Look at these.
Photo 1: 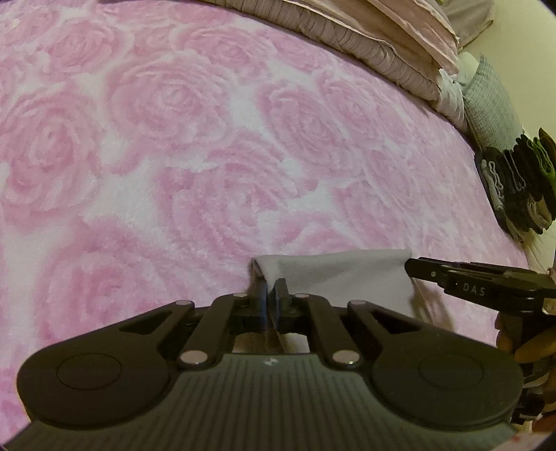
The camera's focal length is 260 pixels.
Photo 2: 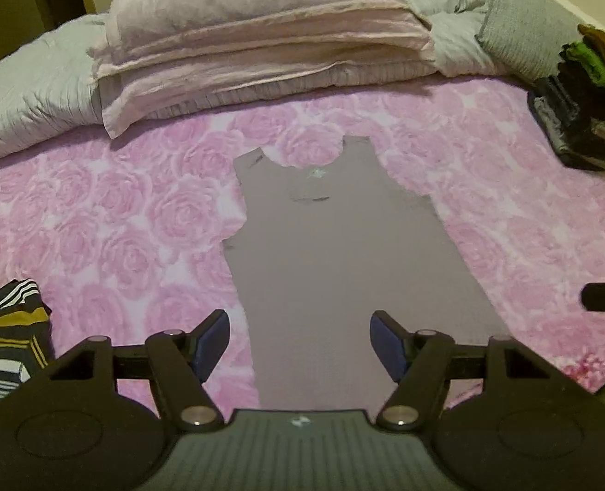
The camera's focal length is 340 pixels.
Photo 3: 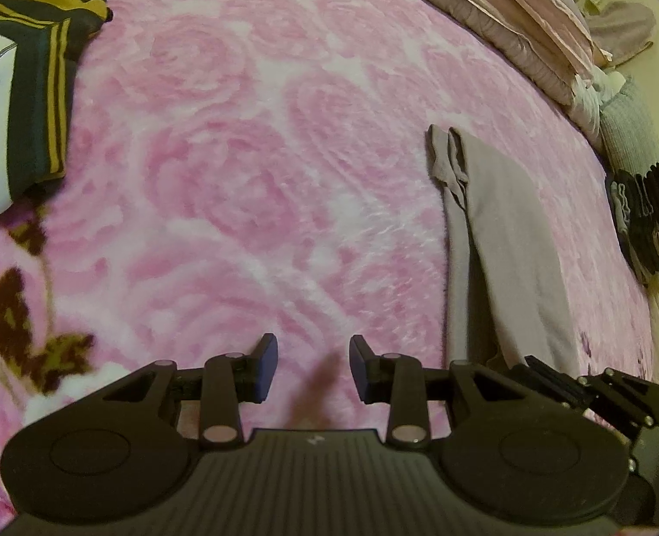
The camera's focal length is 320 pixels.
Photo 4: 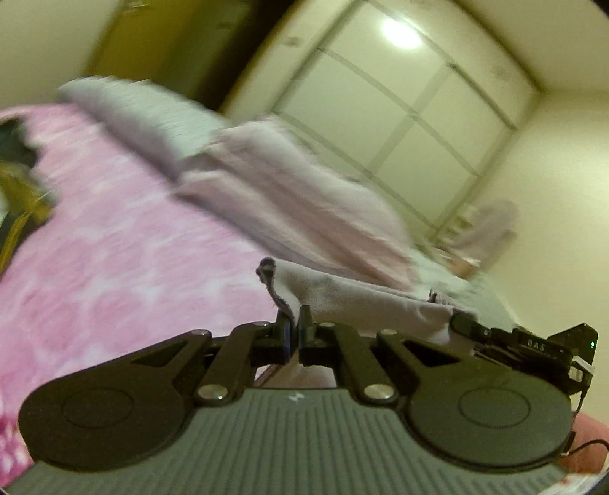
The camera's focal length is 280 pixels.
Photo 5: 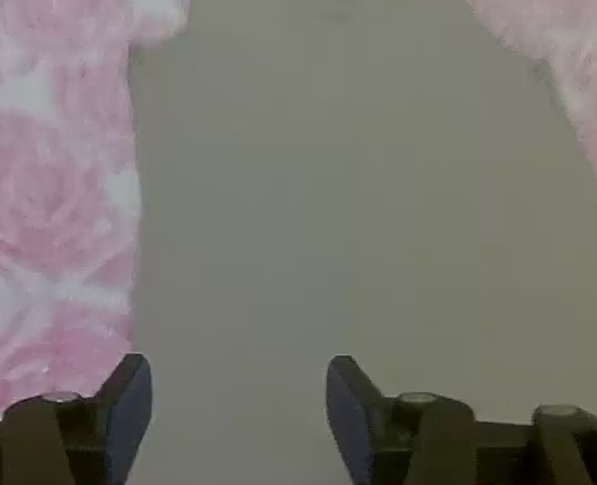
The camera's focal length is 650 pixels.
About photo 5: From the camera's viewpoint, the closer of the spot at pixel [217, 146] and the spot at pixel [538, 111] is the spot at pixel [217, 146].
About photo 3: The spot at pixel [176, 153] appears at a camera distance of 16 centimetres.
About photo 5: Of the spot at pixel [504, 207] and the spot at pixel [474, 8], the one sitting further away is the spot at pixel [474, 8].
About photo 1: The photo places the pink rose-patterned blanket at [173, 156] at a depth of 17 centimetres.
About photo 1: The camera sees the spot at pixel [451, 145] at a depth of 56 centimetres.
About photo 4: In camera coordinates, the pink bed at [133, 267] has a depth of 44 centimetres.
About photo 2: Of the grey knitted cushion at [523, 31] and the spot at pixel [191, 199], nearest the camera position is the spot at pixel [191, 199].
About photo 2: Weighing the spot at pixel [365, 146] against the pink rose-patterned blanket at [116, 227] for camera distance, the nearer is the pink rose-patterned blanket at [116, 227].
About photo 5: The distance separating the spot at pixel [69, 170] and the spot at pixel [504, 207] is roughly 30 centimetres.
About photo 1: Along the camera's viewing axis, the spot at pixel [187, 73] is 21 centimetres out.
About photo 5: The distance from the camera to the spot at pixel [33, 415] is 9 centimetres.
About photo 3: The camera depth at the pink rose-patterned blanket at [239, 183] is 17 centimetres.
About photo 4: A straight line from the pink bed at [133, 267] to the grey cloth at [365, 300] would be 43 centimetres long.
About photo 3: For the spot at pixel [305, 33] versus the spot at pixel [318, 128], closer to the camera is the spot at pixel [318, 128].
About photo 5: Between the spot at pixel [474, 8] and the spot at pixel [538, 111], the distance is 12 centimetres.
